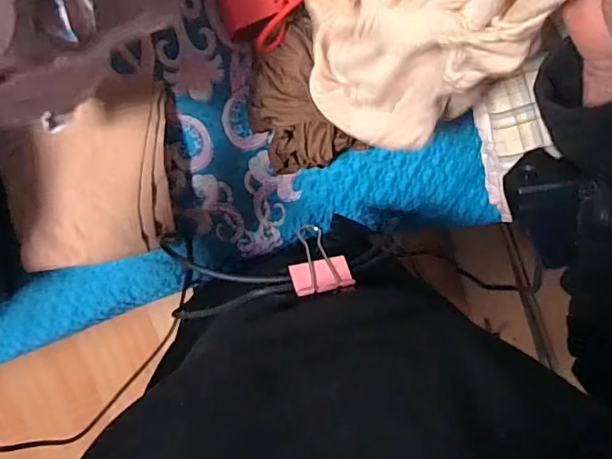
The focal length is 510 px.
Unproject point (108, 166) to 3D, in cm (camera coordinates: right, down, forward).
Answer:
(-17.7, -5.6, 46.3)

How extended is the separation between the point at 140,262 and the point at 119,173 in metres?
0.111

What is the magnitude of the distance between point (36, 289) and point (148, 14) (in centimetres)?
30.5

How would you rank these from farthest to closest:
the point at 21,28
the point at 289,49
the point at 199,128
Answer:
the point at 199,128 > the point at 289,49 > the point at 21,28

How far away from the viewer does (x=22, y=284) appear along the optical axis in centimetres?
52.5

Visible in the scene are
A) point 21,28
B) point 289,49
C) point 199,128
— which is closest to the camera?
point 21,28

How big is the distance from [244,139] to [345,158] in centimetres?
10.0

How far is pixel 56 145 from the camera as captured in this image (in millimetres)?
463

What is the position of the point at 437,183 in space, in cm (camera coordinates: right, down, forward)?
(14.1, -4.9, 54.4)

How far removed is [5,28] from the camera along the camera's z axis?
13.22 inches

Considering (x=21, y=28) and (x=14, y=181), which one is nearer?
(x=21, y=28)

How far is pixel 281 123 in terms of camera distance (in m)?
0.456

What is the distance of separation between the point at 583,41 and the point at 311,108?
0.249 m

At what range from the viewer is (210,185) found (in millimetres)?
501

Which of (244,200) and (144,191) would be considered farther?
(244,200)

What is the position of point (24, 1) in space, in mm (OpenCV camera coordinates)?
(-200, -162, 370)

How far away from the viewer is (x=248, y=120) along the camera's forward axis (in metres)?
0.490

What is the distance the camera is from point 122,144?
465 millimetres

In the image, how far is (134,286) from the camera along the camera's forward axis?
0.553 m

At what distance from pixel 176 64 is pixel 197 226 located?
6.18 inches

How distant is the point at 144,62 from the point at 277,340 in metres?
0.290

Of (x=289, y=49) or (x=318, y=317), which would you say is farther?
(x=289, y=49)

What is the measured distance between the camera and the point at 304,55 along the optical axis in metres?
0.430
